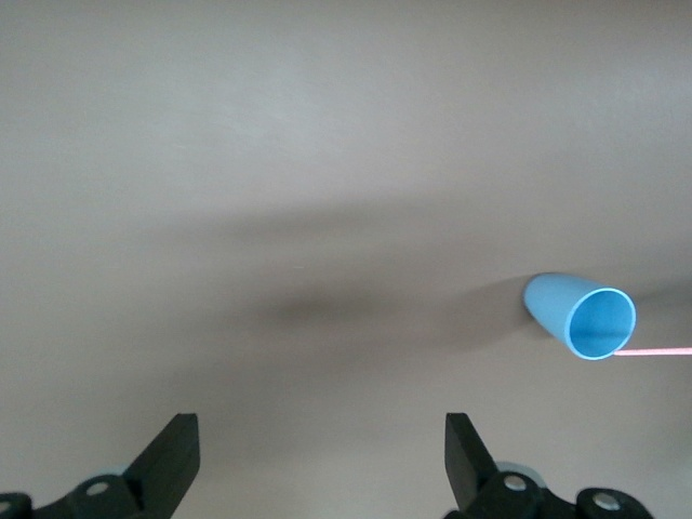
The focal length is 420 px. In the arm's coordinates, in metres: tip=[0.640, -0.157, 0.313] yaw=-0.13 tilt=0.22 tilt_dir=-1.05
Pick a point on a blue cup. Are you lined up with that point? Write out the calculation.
Blue cup: at (587, 314)
Going straight down, the gripper lands at: (300, 247)
Gap right in the picture ≈ 0.332 m
Gap up in the picture ≈ -0.089 m
Picture right, in the arm's axes = (cos(yaw), sin(yaw)) = (cos(-0.13), sin(-0.13)) = (0.992, -0.130)
Picture up, in the arm's axes = (-sin(yaw), cos(yaw)) = (0.130, 0.992)
Move = gap right × picture right + gap up × picture up = 0.332 × (0.992, -0.130) + (-0.089) × (0.130, 0.992) = (0.318, -0.131) m
Goal = tip + move = (0.640, -0.157) + (0.318, -0.131) = (0.958, -0.288) m
Distance to move = √(0.318² + (-0.131)²) = 0.344 m
Lined up (within 0.02 m)? 0.344 ≥ 0.02, so no
